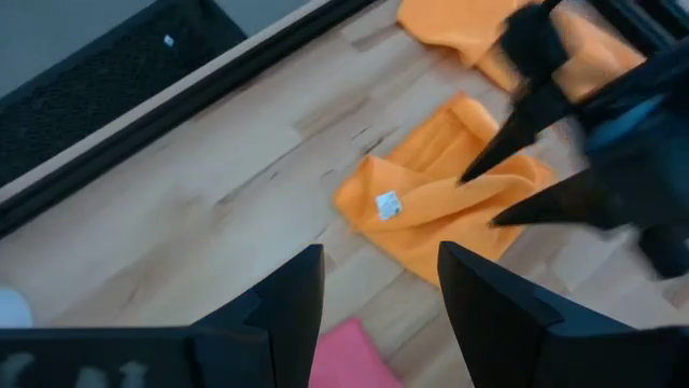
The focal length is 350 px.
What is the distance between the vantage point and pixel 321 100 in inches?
15.55

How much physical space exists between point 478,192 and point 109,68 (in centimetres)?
71.9

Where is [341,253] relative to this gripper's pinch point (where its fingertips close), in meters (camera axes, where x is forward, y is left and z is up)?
(0.249, 0.016, -0.038)

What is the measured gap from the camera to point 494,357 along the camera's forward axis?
73 millimetres

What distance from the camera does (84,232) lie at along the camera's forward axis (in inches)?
13.55

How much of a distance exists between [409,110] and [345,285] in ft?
0.683

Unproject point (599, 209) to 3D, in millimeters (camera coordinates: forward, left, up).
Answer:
(218, -159, -7)

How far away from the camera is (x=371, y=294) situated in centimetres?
35.2

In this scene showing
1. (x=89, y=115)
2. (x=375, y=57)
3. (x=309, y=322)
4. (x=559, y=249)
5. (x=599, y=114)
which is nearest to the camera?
(x=309, y=322)

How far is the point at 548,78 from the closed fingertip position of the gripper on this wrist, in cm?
16.2

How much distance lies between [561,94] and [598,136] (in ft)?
0.114

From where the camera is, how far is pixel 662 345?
0.038 meters

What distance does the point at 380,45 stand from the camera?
41.7 cm

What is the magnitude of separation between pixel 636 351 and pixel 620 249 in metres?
0.436

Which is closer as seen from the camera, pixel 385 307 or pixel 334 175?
pixel 385 307

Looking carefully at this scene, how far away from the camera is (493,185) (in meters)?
0.346

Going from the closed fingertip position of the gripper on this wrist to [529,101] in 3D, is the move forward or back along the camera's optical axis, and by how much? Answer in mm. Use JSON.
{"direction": "forward", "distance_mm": 100}

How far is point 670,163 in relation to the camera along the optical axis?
147 millimetres

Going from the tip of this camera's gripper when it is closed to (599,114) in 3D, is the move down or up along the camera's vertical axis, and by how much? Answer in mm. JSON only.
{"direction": "up", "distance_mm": 66}

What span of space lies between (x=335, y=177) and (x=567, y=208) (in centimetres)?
21.8

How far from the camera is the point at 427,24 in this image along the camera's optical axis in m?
0.421

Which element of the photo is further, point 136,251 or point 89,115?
point 89,115

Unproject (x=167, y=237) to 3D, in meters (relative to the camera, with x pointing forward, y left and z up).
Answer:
(0.349, 0.181, -0.040)

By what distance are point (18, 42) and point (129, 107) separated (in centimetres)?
27.6

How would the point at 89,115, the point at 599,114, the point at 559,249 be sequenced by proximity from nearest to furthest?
the point at 599,114 → the point at 559,249 → the point at 89,115

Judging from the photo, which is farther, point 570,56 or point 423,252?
point 423,252

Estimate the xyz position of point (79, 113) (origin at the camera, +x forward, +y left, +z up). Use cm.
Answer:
(64.7, 50.4, 15.8)
